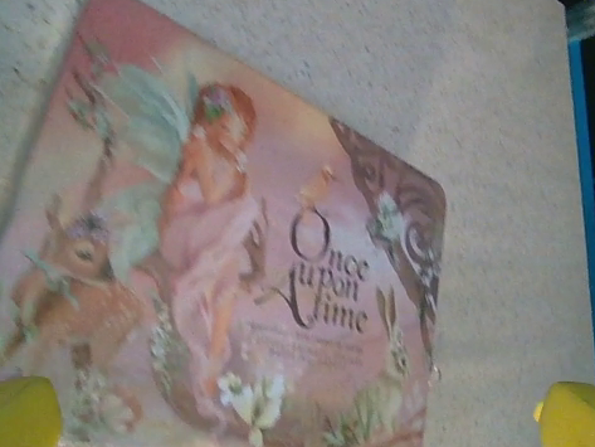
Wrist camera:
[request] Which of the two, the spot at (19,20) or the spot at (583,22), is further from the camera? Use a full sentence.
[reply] From the camera's viewpoint, the farther of the spot at (19,20) and the spot at (583,22) is the spot at (583,22).
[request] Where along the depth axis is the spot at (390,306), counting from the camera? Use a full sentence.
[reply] The distance from the camera to the spot at (390,306) is 0.283 m.
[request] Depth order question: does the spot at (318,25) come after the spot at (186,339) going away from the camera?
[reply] Yes.
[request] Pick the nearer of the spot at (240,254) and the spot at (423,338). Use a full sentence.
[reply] Between the spot at (423,338) and the spot at (240,254), the nearer to the camera turns out to be the spot at (240,254).
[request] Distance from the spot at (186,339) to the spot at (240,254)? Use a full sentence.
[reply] The segment joining the spot at (240,254) and the spot at (186,339) has a length of 0.045 m.
